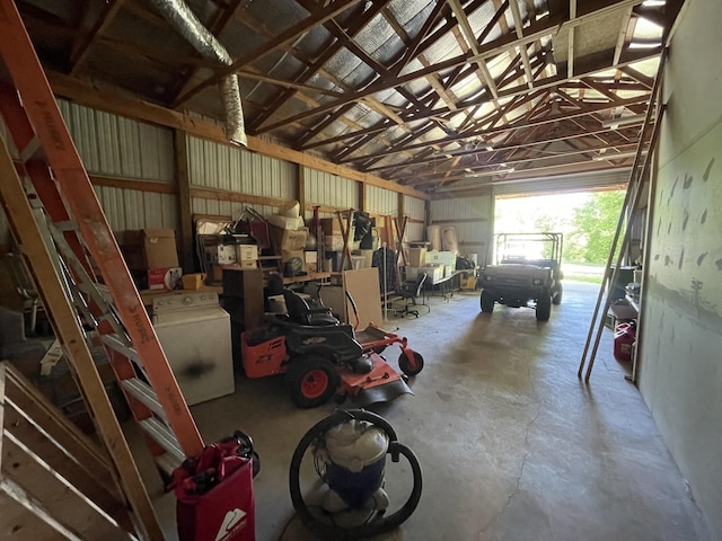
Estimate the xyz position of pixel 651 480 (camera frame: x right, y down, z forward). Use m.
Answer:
(1.75, 1.27, 1.74)

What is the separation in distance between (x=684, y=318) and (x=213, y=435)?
3.35 meters

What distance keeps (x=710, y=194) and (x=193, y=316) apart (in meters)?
3.74

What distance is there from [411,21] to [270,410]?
14.5 feet

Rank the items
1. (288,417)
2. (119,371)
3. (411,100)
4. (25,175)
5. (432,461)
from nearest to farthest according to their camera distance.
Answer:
1. (25,175)
2. (119,371)
3. (432,461)
4. (288,417)
5. (411,100)

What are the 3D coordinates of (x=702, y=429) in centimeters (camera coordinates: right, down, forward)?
(186, 87, 157)

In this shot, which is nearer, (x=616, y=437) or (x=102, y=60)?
(x=616, y=437)

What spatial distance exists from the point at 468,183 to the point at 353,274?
729 centimetres

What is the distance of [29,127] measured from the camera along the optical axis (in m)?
1.23

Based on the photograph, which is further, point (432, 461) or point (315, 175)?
point (315, 175)

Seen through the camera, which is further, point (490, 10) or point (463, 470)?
point (490, 10)

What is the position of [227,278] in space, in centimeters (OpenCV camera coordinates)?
(-157, 10, 340)

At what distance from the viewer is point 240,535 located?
1129mm

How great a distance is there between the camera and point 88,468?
147 centimetres

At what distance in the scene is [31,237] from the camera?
1027 millimetres

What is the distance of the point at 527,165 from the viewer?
8469mm

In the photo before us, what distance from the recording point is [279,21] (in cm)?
306

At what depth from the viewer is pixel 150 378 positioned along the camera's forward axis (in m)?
1.14

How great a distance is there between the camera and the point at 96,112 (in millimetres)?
3391

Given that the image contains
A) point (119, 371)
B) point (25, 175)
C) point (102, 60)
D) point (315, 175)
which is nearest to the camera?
point (25, 175)

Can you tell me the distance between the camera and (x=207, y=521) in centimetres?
102

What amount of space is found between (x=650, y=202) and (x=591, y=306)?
4.73m

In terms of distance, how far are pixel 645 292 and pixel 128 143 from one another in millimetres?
6027
